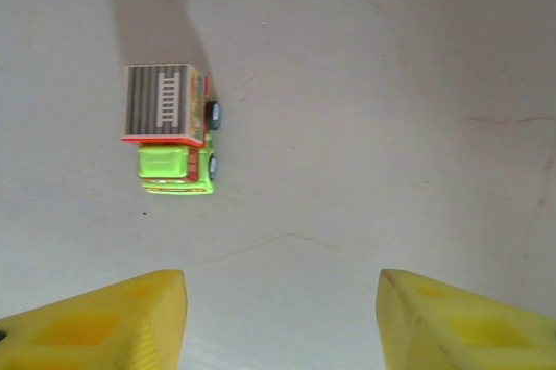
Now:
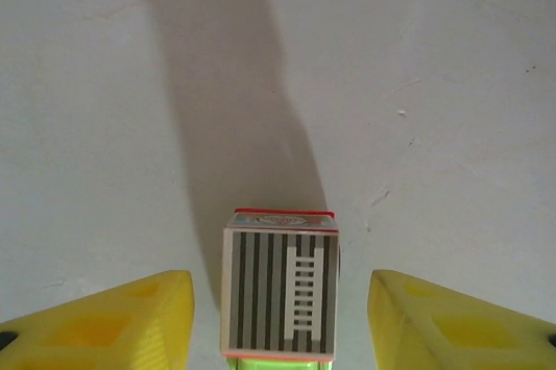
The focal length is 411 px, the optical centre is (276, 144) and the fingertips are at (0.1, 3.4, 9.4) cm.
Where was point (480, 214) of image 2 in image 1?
[316, 85]
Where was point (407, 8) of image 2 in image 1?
out of view
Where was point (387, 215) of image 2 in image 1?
[255, 89]
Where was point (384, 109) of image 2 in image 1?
[252, 22]
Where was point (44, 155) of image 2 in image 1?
[35, 68]
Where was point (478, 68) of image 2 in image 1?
out of view
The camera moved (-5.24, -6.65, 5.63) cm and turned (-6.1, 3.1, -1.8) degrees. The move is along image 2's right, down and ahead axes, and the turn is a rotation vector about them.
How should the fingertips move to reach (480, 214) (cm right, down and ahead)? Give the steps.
Match in image 1: (316, 85)
Lens distortion: small
Without the rotation = (316, 85) rotated by (6.1, -3.1, 1.8) degrees = (297, 41)
Disparity in x = 297 - 480 = -183 px
Pixels from centre = 297 - 276 = 21 px
Depth = (focal length · move right - pixels from centre · move ahead) / disparity = (411 · (-5.24) - 21 · 5.63) / (-183) = (-2153.64 - 118.23) / (-183) = -2271.87 / (-183) = 12.4 cm
Right of the camera = (x - centre x) · depth / focal length = (480 - 276) · 12.4 / 411 = 6.2 cm
Down from the camera = (y - centre y) · depth / focal length = (214 - 144) · 12.4 / 411 = 2.1 cm
From the fingertips = (right, down, depth) - fingertips = (6.2, 2.1, 12.4) - (0.1, 3.4, 9.4) = (6.1, -1.3, 3.0) cm
Between the fingers? no
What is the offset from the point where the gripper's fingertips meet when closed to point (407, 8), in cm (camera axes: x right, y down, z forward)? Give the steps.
Match in image 1: out of view, so can't triangulate
Depth ≈ 12.7 cm
Right of the camera = (x - centre x) · depth / focal length = (407 - 276) · 12.7 / 411 = 4.0 cm
Down from the camera = (y - centre y) · depth / focal length = (8 - 144) · 12.7 / 411 = -4.2 cm
From the fingertips = (right, down, depth) - fingertips = (4.0, -4.2, 12.7) - (0.1, 3.4, 9.4) = (3.9, -7.6, 3.3) cm
Between the fingers? no
